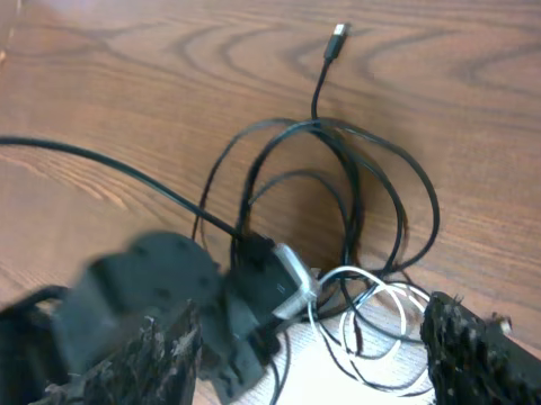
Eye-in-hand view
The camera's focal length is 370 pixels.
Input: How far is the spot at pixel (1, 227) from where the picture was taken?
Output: 72.4 centimetres
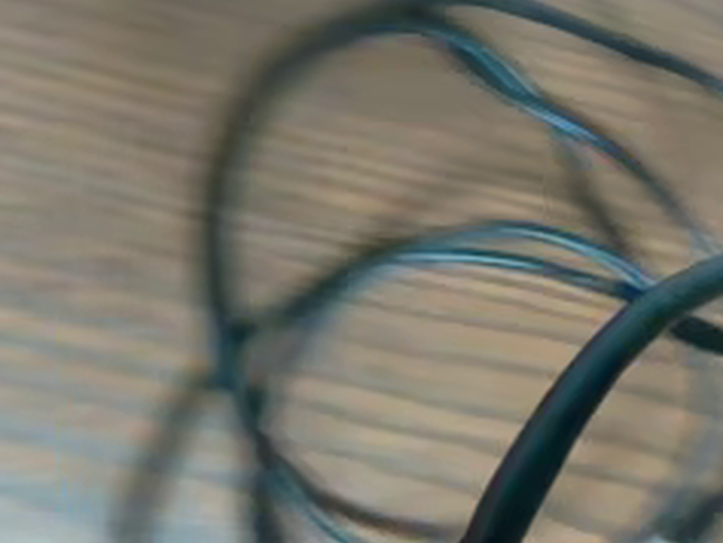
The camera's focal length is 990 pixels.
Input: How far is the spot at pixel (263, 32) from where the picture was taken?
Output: 29.5 centimetres
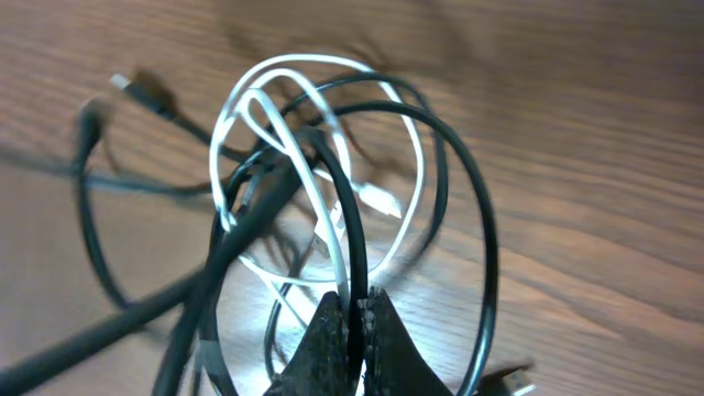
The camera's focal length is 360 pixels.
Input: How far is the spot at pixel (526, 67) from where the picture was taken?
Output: 19.6 centimetres
